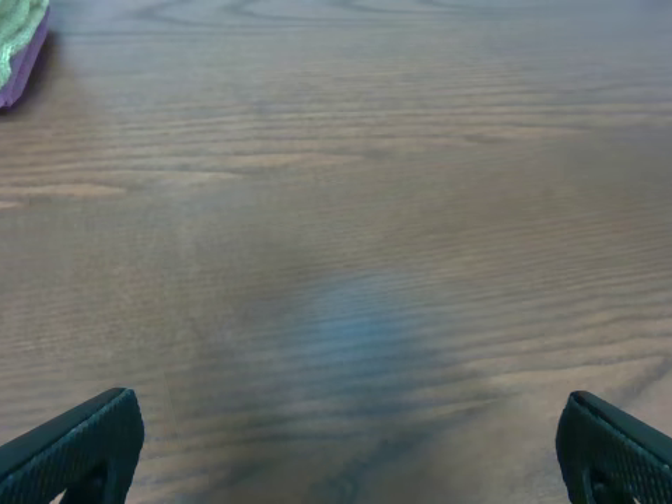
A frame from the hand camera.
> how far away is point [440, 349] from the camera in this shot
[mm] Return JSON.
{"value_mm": 234}
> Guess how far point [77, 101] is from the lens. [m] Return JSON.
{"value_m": 0.352}
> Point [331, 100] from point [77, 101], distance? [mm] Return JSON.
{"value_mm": 196}
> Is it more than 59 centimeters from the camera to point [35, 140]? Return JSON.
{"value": false}
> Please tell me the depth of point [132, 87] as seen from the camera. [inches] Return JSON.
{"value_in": 14.4}
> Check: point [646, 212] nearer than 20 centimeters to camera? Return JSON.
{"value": false}
